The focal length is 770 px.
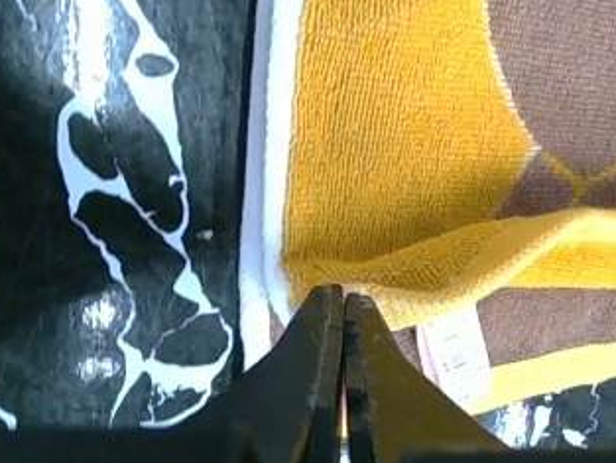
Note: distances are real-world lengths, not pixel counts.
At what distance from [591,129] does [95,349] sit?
0.440 ft

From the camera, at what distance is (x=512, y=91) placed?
0.599 ft

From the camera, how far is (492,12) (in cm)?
17.3

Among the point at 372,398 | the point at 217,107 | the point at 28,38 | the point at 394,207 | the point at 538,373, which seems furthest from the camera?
the point at 538,373

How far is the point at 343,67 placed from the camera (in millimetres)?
161

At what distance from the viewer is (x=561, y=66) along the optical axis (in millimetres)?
187

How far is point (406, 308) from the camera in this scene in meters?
0.165

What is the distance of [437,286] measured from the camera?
0.558ft

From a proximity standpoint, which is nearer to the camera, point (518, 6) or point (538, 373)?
point (518, 6)

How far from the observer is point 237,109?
6.29 inches

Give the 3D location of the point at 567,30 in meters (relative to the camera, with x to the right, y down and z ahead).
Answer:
(0.064, -0.050, 0.184)

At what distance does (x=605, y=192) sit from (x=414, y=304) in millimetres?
77

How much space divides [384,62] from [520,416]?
0.415 feet

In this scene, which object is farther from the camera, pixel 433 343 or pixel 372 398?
pixel 433 343

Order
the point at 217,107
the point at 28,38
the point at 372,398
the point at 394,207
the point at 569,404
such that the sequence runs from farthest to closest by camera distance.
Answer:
1. the point at 569,404
2. the point at 394,207
3. the point at 217,107
4. the point at 28,38
5. the point at 372,398

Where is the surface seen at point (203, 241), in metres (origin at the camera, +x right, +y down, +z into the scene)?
(-0.022, 0.002, 0.166)

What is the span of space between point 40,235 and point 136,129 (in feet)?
0.090

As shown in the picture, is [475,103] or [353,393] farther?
[475,103]

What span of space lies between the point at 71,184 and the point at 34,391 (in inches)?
1.72

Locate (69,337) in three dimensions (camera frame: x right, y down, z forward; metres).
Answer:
(-0.048, 0.021, 0.159)

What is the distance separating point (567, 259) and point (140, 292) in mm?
110

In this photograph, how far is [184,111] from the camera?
0.155 m

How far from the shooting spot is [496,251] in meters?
0.175
